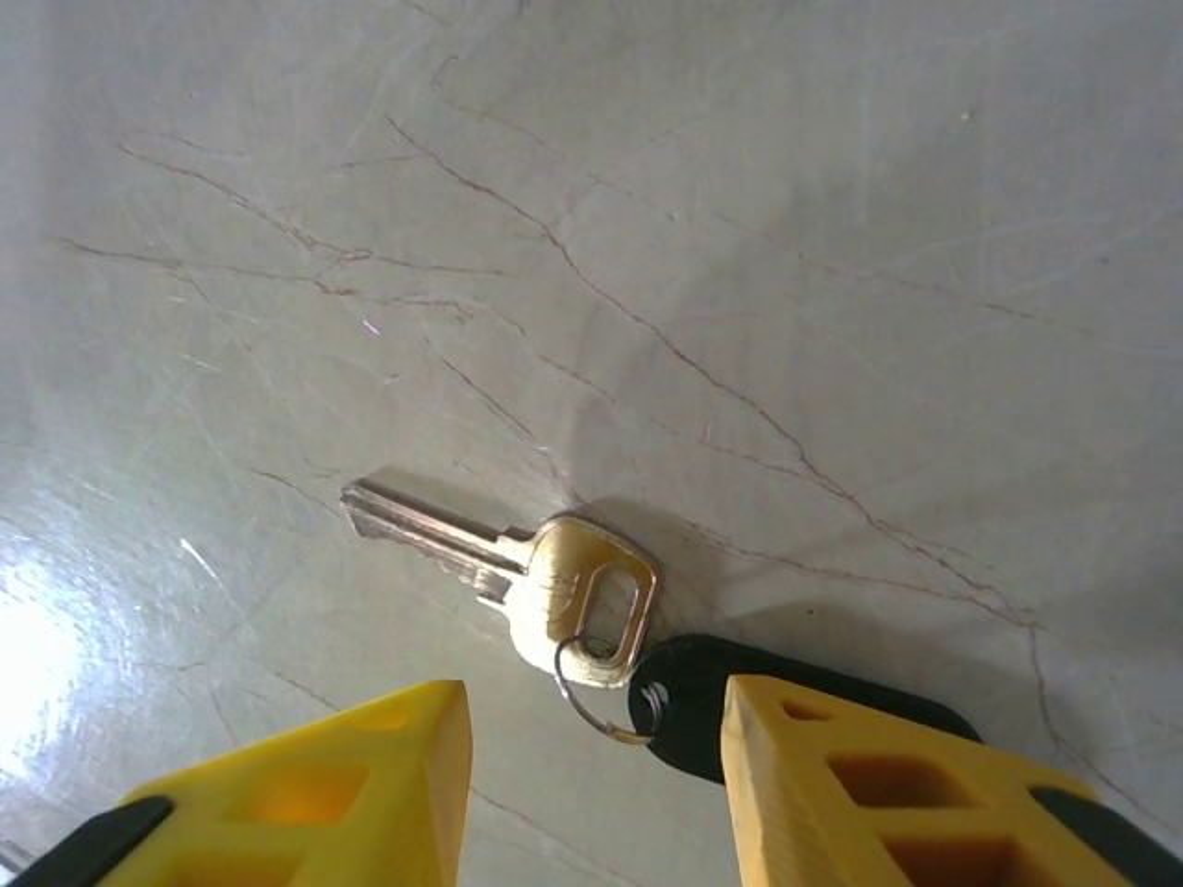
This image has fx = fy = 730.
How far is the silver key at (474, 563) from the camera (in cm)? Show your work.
Actual span ≈ 5.1 cm
Opposite edges: (352, 520), (648, 624)
Apparent span = √((648 − 352)² + (624 − 520)²) = 314 px
Distance = focal length × actual span / apparent span = 730 × 5.1 / 314 = 11.9 cm
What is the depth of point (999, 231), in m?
0.079
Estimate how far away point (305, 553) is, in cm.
12.3
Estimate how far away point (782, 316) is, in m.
0.088
